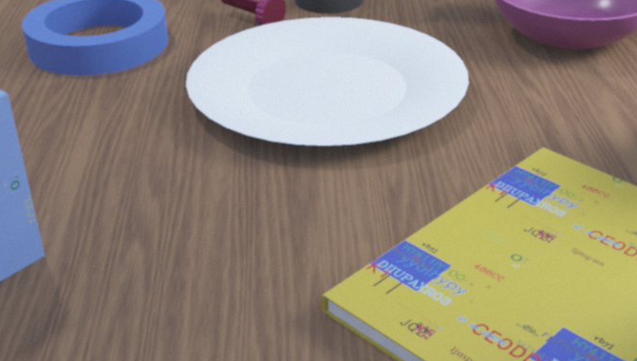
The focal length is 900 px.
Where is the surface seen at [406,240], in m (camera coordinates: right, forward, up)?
(0.046, 0.474, -0.032)

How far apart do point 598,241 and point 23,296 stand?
0.30 metres

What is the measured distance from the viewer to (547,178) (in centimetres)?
52.1

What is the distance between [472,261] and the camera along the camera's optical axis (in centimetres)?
45.8

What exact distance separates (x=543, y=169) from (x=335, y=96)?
0.16 meters

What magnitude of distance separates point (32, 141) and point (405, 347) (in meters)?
0.31

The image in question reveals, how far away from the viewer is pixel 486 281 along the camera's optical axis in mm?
445

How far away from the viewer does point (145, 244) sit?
1.619 feet

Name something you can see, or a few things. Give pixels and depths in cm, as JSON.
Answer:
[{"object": "bolt", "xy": [262, 9], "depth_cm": 71.4}, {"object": "plate", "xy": [327, 81], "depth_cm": 64.5}]

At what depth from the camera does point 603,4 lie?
0.73 metres

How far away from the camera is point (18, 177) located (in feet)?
1.49

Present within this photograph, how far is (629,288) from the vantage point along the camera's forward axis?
439 mm

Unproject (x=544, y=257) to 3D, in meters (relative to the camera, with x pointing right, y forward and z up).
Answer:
(0.115, 0.460, -0.039)

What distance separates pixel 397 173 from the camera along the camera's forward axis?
0.55m
